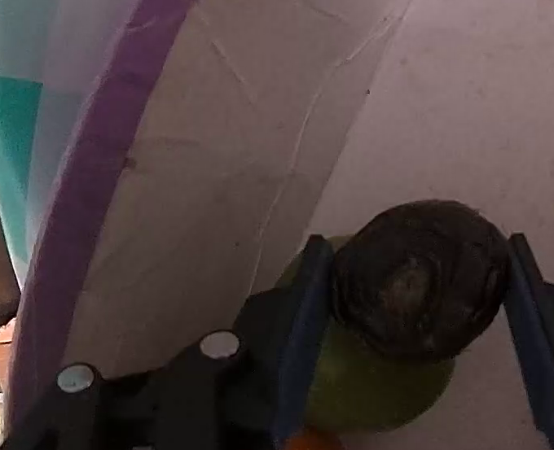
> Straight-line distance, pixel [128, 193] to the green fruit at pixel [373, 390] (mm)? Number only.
81
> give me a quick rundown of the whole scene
A gripper is holding a dark, wrinkled, roundish object over a smooth green one, with a bit of something orange at the bottom edge. The background is a creased, greyish surface with a purple trim on the left, and some teal checked material beyond it.
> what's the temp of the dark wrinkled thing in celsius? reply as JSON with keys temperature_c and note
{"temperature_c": null, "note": "can't tell temperature from a photo"}
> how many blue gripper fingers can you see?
Two blue gripper fingers are visible.
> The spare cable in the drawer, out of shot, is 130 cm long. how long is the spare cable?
130 cm
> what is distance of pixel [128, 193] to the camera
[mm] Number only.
108
